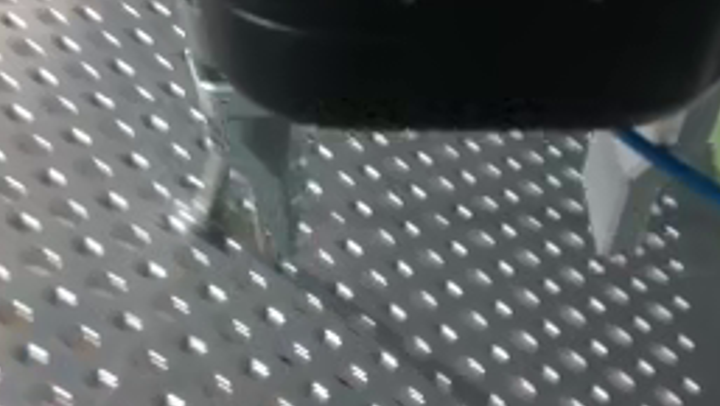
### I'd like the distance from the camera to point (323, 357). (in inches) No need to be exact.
11 inches.

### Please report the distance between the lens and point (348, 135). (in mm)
342 millimetres.

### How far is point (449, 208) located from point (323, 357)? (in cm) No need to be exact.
9 centimetres.

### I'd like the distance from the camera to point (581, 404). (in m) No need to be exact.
0.30 metres.

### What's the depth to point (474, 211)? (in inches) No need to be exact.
13 inches.

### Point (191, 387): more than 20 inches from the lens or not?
No.

